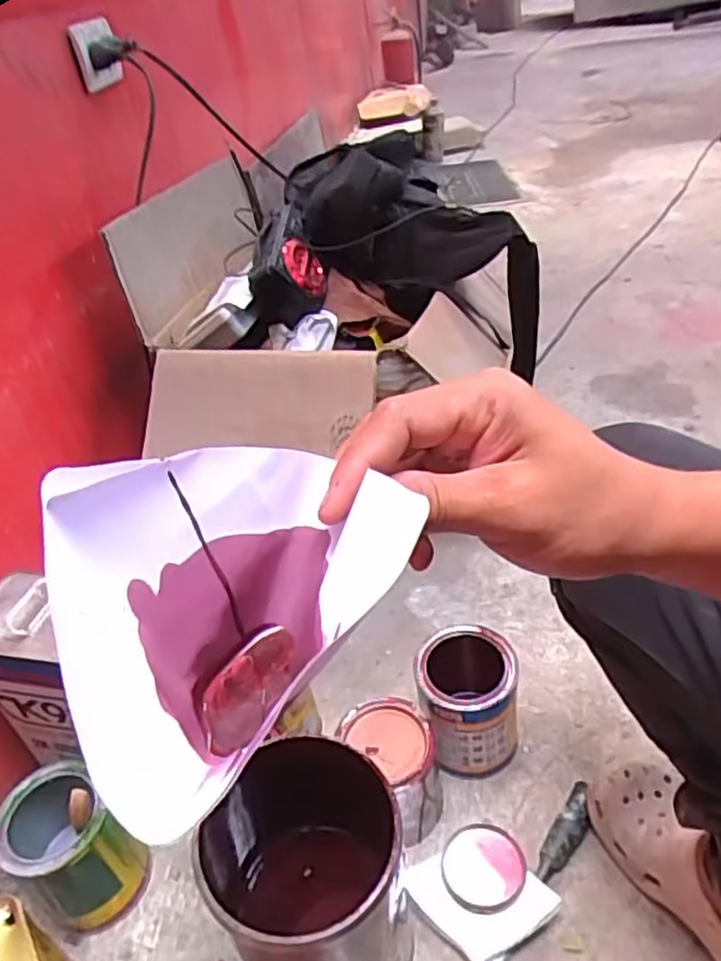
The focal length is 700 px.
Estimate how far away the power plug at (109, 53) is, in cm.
88.6
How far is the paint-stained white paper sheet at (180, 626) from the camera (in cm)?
21.7
